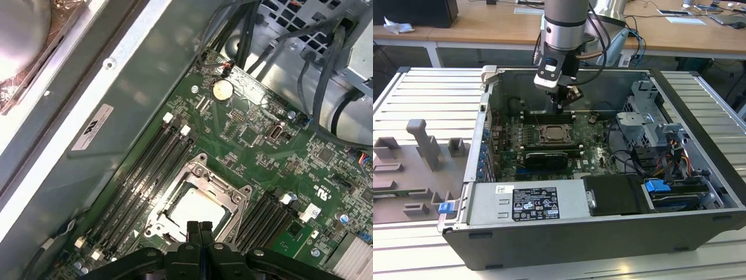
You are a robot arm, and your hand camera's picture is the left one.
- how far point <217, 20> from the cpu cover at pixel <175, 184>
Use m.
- 0.164 m
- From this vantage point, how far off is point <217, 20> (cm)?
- 21.9 cm
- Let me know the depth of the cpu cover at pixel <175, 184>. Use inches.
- 9.1 in
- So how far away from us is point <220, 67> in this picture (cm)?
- 23.1 cm
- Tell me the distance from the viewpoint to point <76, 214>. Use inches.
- 8.7 in
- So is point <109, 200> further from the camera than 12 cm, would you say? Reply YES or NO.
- YES
